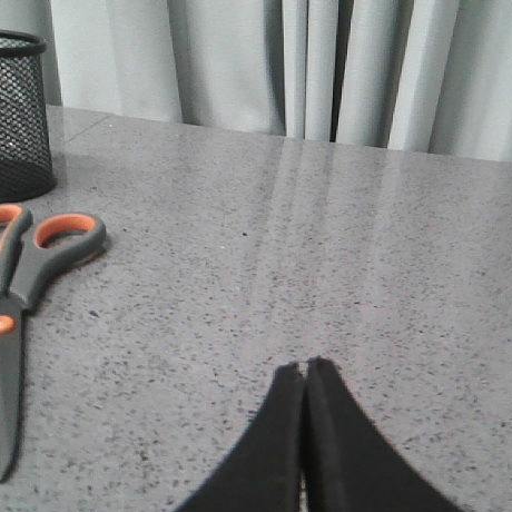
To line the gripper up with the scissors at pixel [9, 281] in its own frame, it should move 14 cm left and 3 cm down.
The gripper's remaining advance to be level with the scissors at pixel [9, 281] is 15 cm.
